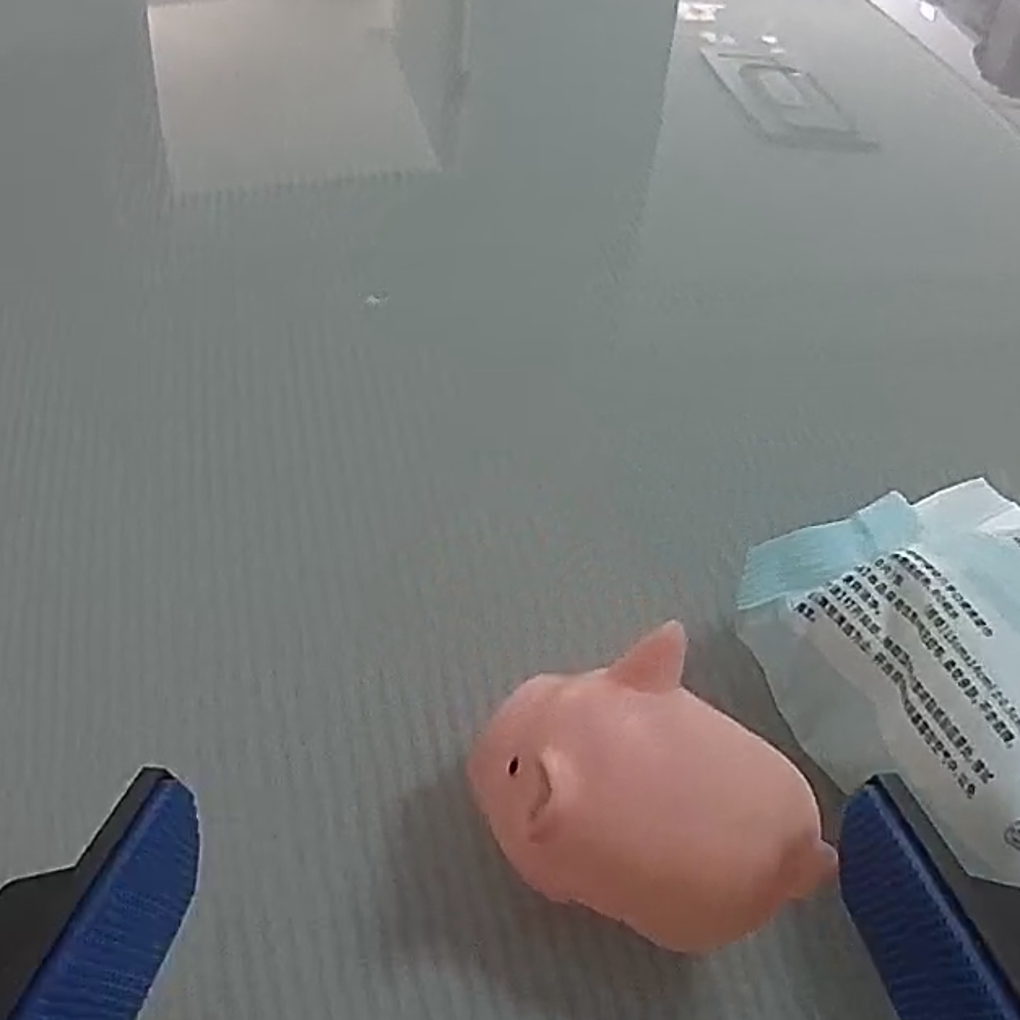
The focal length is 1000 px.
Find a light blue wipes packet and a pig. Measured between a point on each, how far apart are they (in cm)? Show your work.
Light blue wipes packet: pixel (936, 642), depth ~ 13.7 cm
Pig: pixel (619, 796), depth ~ 11.9 cm
Difference in the image plane ~ 5.1 cm
Depth difference = 13.7 - 11.9 = 1.8 cm
Total distance = sqrt(difference in the image plane**2 + depth difference**2) = sqrt(5.1**2 + 1.8**2) = 5.4 cm
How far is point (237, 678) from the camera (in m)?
0.16
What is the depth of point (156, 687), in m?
0.15
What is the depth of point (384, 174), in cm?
25.8
